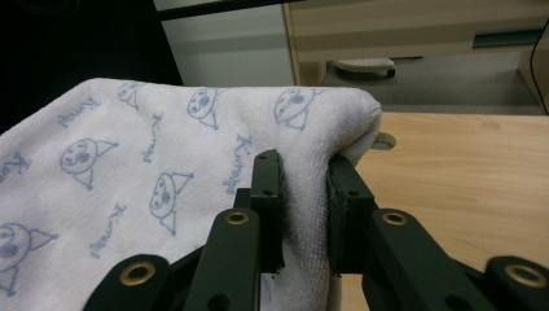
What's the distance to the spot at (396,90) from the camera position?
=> The spot at (396,90) sits about 1633 millimeters away.
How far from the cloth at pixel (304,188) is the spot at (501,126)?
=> About 440 millimeters apart.
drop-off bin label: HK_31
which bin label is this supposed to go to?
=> It should go to the bin labelled HK_31.
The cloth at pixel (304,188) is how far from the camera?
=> It's about 88 millimeters away.
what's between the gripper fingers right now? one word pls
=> Towel
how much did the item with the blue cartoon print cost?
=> I can't tell its price from the photo.
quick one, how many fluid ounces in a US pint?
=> There are 16 US fluid ounces in a US pint.
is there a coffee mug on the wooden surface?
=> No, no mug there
